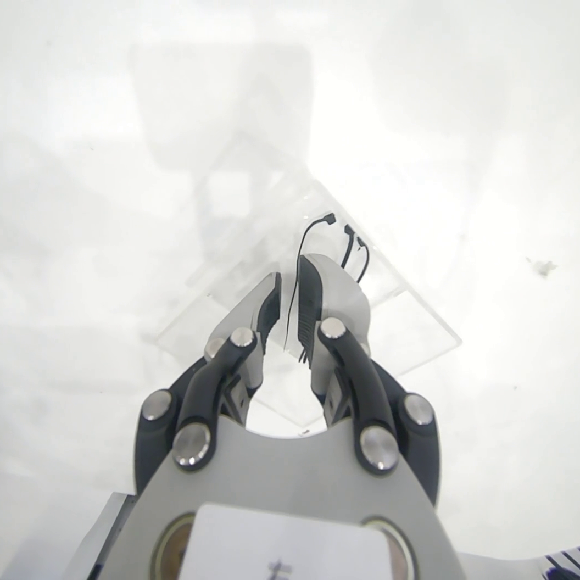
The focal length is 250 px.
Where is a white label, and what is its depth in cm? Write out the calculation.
Location: (233, 542)
Endpoints: (189, 541), (386, 541)
Size in the image = 386 - 189 = 197 px
True size ≈ 3.7 cm
Distance = focal length × true size / size in the image = 250 × 3.7 / 197 = 4.7 cm
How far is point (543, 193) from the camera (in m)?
0.115
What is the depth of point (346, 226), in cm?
12.3
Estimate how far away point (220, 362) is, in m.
0.077
